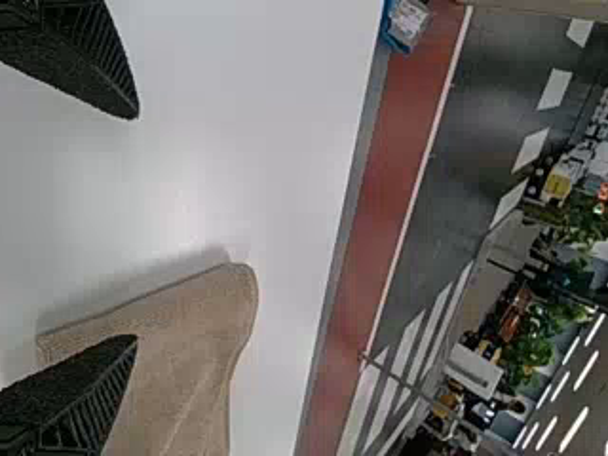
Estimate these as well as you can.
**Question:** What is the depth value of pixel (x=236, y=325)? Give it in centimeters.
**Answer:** Looks like 38 cm.

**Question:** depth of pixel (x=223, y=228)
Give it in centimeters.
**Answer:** Estimated at 35 cm.

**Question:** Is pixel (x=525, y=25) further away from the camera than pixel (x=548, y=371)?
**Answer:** no

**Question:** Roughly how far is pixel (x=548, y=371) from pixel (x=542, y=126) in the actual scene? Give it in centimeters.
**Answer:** approx 645 cm

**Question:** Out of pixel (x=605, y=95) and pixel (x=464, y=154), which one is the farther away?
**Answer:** Pixel (x=605, y=95), by depth.

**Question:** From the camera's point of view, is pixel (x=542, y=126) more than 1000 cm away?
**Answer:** no

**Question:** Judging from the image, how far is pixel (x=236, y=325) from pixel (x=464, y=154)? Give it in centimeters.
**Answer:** Roughly 364 cm.

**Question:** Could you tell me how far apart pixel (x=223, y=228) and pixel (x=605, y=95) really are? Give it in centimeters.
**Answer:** It comes to 1229 cm.

